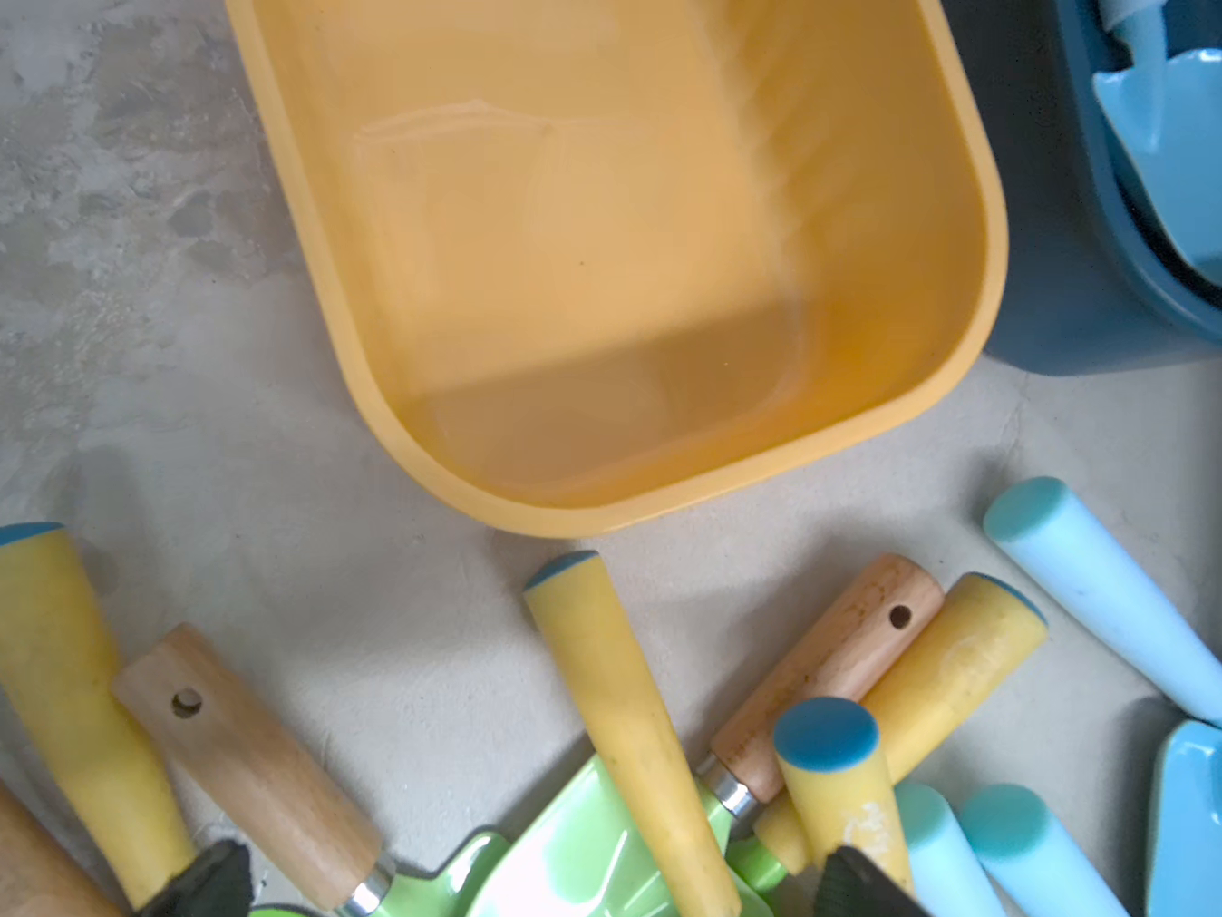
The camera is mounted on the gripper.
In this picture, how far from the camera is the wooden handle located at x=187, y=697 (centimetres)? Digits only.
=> 15.5
